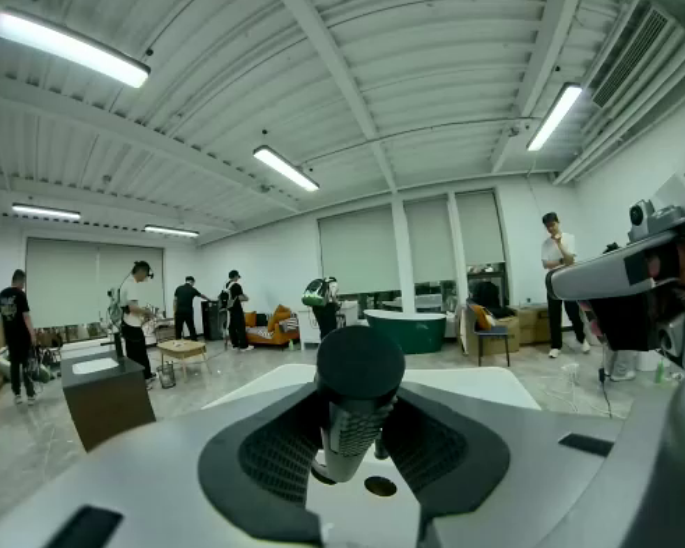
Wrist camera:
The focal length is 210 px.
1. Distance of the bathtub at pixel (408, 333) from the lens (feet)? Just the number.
9.1
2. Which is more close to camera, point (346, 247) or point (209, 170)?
point (209, 170)
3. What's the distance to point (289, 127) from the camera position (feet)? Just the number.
6.5
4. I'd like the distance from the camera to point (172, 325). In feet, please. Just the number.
13.2
